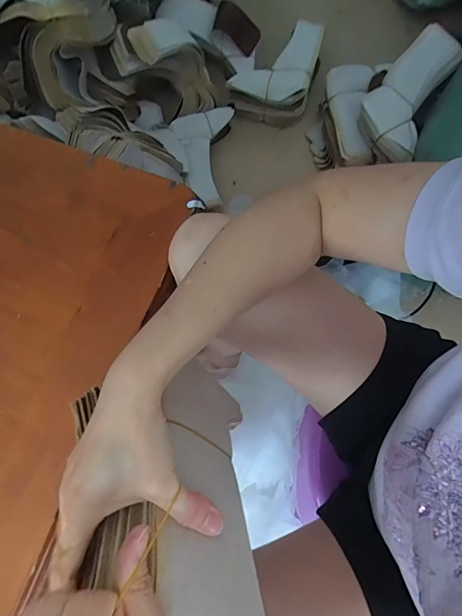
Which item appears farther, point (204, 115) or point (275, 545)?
point (204, 115)

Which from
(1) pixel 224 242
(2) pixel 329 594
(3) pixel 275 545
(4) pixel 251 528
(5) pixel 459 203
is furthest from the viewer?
(4) pixel 251 528

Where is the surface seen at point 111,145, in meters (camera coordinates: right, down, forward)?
(-0.226, -0.308, 0.726)

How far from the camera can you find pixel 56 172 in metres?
0.477

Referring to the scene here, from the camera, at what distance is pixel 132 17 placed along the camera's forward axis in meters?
0.892

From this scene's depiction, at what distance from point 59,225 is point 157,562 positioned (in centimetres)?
39.0

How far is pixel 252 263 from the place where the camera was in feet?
0.986

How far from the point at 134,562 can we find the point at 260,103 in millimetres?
997

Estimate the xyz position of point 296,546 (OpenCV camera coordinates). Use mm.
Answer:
(75, 273, 437)

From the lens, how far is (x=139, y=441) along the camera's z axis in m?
0.228

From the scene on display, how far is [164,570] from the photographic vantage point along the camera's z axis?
0.689 ft

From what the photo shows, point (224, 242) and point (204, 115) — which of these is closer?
point (224, 242)

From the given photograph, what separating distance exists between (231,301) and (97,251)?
0.249m

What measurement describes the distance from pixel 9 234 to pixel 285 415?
1.668 feet

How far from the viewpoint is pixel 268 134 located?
0.998 m

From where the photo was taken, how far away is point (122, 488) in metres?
0.226

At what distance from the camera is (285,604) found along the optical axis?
0.389m

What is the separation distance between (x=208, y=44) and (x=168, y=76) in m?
0.155

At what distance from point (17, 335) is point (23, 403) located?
0.258 feet

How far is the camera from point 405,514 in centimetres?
35.2

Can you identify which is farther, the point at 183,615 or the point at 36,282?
the point at 36,282

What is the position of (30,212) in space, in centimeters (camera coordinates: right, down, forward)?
(-24.6, -11.8, 46.9)

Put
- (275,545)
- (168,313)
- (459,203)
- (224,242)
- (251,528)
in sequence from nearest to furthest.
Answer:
(459,203) < (168,313) < (224,242) < (275,545) < (251,528)
